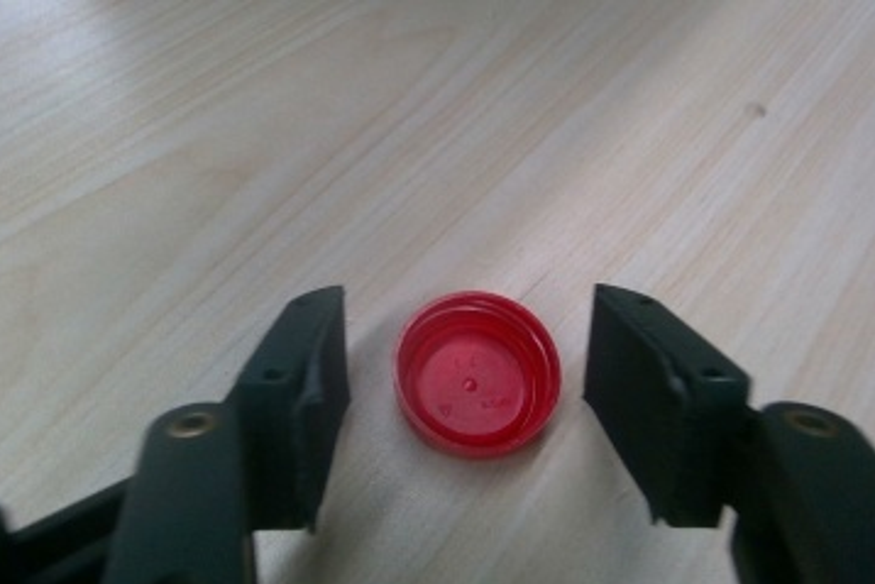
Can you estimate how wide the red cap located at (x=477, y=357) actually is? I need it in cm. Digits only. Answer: 3.3
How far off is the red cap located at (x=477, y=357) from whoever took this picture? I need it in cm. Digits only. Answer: 11.6
